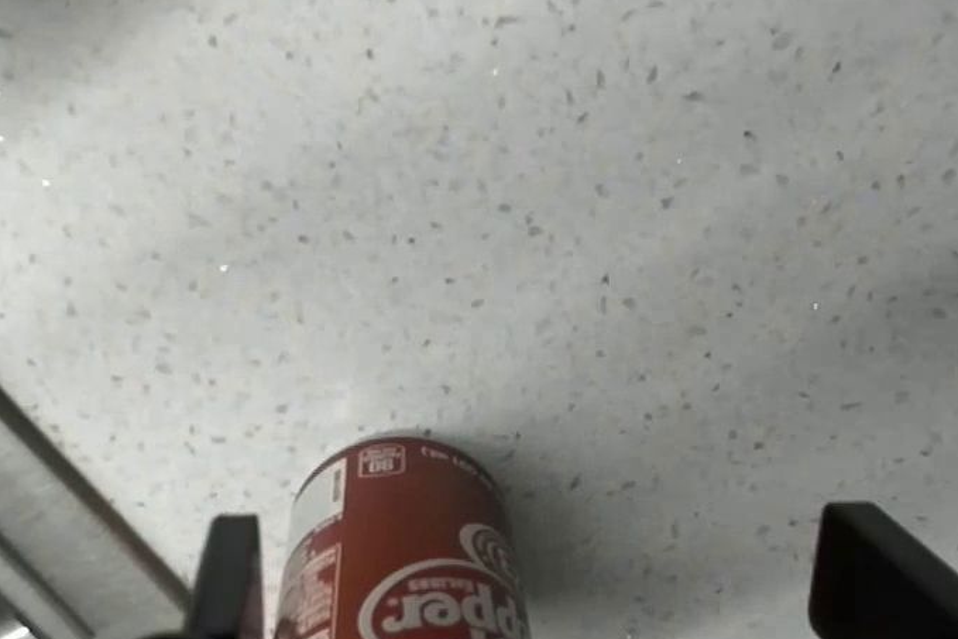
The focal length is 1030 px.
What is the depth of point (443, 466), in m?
0.246
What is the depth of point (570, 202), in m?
0.229
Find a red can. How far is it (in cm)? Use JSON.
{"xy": [408, 588], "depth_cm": 20.3}
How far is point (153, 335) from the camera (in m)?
0.249
